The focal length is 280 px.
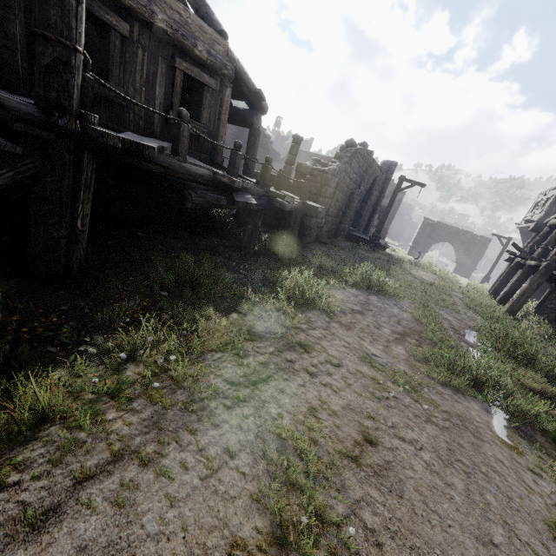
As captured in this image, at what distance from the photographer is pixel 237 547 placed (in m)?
1.70

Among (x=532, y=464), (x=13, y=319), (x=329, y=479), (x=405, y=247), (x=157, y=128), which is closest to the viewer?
(x=329, y=479)

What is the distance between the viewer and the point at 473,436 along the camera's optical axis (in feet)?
11.0

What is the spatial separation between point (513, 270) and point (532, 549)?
17266mm

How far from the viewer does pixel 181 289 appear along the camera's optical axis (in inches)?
183

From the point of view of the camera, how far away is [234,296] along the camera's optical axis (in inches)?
208

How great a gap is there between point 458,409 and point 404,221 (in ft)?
254

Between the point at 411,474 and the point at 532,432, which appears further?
the point at 532,432

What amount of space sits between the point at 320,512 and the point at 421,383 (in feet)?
8.89

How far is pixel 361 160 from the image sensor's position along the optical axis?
1478 centimetres

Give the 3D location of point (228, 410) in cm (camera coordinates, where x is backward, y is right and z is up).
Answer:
(-262, -46, -125)

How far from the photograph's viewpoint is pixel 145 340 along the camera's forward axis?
10.4 ft

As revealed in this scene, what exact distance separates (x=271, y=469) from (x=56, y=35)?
493cm

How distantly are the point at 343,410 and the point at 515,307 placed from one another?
12.8 metres

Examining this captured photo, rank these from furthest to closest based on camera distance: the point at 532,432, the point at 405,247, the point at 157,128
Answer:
the point at 405,247
the point at 157,128
the point at 532,432

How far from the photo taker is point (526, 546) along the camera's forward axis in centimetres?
228

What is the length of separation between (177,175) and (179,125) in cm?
81

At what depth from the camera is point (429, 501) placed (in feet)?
7.79

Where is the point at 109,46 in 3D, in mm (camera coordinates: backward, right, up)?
(-5363, -3260, 4467)

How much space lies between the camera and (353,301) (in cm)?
661

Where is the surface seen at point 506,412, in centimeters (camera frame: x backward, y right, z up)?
(-406, 334, -196)

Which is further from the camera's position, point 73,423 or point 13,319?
point 13,319

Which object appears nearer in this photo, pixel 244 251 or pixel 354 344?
pixel 354 344
